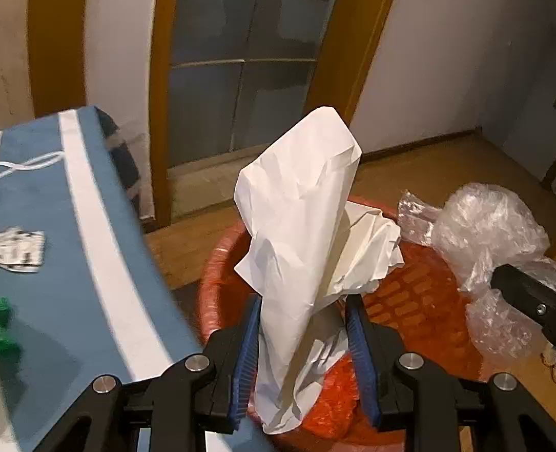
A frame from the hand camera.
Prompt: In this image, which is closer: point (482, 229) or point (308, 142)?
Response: That's point (308, 142).

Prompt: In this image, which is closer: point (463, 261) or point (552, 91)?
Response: That's point (463, 261).

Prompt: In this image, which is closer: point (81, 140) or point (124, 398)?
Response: That's point (124, 398).

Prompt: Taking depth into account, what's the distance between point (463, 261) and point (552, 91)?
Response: Somewhere around 5272 millimetres.

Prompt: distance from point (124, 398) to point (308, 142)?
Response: Just about 97 millimetres.

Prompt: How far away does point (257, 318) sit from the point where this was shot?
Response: Estimated at 103 millimetres.

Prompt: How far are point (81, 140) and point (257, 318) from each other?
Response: The distance is about 361 millimetres.

